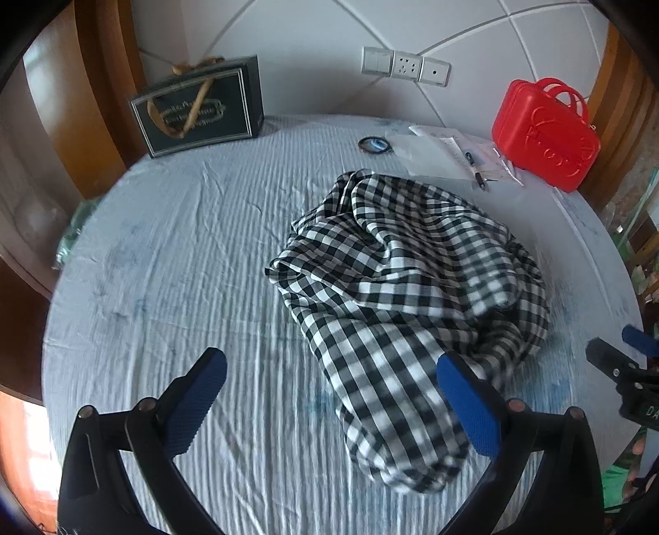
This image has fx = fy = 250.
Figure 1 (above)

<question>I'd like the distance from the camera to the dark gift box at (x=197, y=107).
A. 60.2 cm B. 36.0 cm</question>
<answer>B.</answer>
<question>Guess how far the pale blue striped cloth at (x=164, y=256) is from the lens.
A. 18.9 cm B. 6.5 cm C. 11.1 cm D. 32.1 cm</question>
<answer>D.</answer>
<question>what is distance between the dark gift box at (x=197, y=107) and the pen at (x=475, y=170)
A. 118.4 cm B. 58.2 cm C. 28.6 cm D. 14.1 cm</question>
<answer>B.</answer>
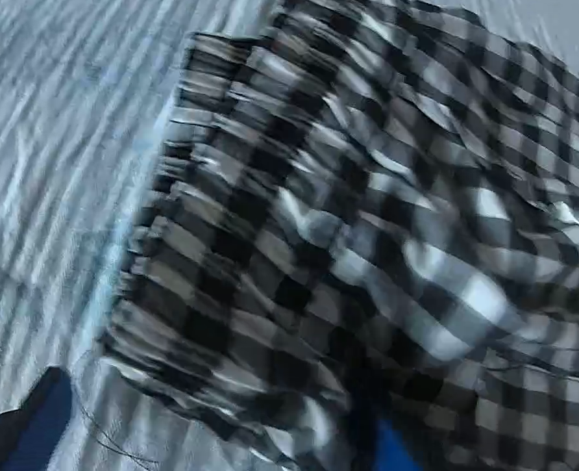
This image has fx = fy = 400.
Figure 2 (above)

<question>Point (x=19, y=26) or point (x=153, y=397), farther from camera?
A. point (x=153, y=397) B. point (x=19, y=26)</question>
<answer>B.</answer>
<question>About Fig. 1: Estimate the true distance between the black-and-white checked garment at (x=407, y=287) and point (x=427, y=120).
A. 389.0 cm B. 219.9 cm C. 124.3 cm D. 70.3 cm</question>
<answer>D.</answer>
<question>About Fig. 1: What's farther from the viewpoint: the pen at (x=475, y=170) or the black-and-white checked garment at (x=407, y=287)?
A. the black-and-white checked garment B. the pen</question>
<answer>B.</answer>
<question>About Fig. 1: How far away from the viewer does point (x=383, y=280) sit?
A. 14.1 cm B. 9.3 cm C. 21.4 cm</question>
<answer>C.</answer>
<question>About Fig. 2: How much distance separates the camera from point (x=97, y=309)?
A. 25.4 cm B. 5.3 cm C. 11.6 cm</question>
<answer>C.</answer>
